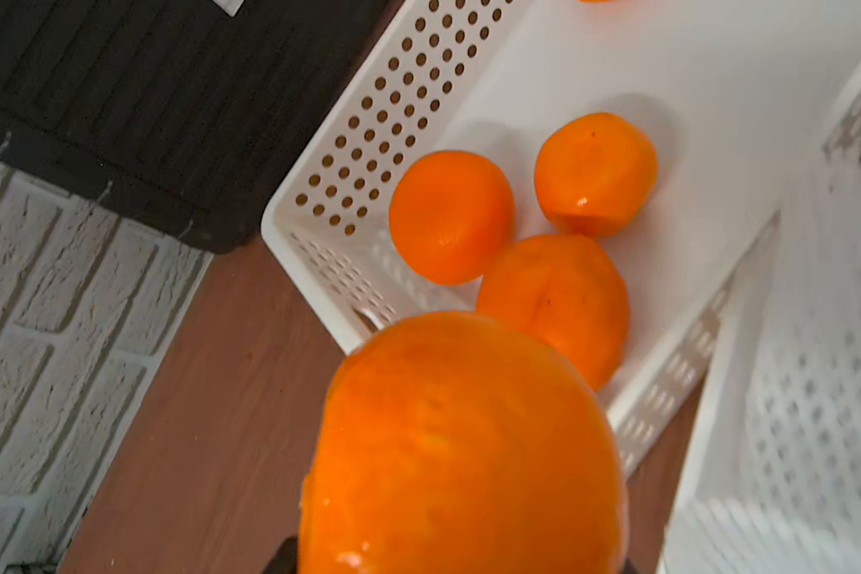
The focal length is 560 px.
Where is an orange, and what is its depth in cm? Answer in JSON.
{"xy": [464, 504], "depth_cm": 7.0}
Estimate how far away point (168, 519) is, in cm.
43.2
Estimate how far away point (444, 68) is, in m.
0.38
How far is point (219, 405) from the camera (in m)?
0.44
